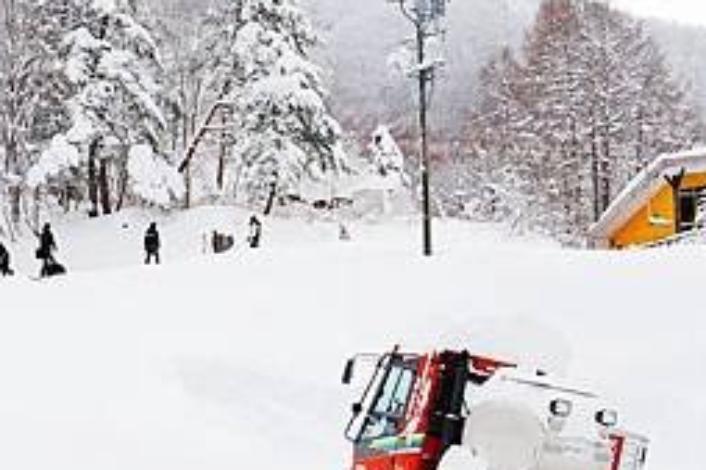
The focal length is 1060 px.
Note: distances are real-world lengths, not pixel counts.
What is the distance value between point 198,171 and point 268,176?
34.5ft

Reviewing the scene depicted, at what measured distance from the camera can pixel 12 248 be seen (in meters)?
43.4

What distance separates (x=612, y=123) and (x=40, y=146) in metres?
26.5

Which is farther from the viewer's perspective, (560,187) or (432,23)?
(560,187)

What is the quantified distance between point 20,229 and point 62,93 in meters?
6.29

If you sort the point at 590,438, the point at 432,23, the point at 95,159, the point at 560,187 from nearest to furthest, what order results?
the point at 590,438
the point at 432,23
the point at 95,159
the point at 560,187

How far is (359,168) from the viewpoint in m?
58.4

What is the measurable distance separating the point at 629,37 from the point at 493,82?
63.5ft

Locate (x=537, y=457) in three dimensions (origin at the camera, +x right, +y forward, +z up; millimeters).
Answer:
(2005, 11296, -2407)

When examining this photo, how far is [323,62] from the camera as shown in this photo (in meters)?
51.4

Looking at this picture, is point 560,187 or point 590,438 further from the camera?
point 560,187

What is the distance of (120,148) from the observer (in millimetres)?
42942

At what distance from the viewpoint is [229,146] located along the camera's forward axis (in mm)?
49763

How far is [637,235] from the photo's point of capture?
4589 cm

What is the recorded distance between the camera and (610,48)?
53.0 metres

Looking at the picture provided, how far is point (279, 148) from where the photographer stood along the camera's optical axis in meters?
44.7

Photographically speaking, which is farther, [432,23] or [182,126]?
[182,126]

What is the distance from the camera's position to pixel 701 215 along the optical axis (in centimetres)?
3588

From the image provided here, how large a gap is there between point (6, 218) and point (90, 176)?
5.28m

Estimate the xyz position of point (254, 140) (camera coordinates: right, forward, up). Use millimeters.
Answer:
(-4157, 44963, 3964)

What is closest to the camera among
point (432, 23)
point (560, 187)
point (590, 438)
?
point (590, 438)

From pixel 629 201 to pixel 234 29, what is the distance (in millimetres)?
19355

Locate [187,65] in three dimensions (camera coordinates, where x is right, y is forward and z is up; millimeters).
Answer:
(-7851, 50841, 8021)
